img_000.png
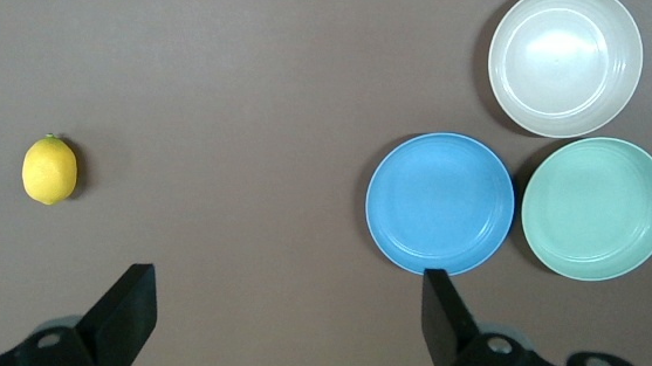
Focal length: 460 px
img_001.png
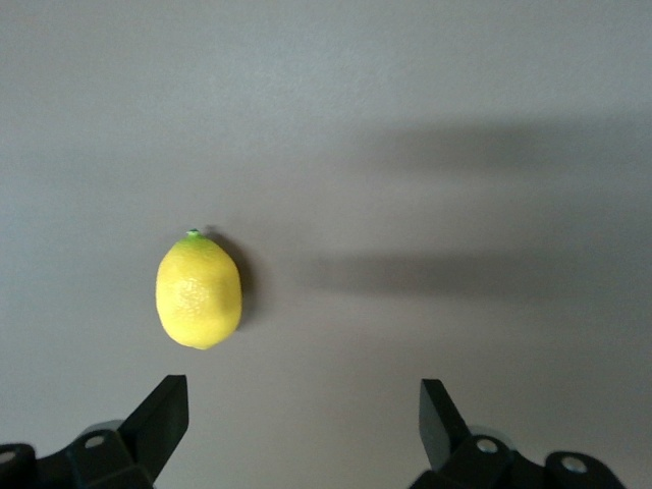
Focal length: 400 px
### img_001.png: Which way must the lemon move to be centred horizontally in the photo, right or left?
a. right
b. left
a.

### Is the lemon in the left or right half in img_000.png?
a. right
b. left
b.

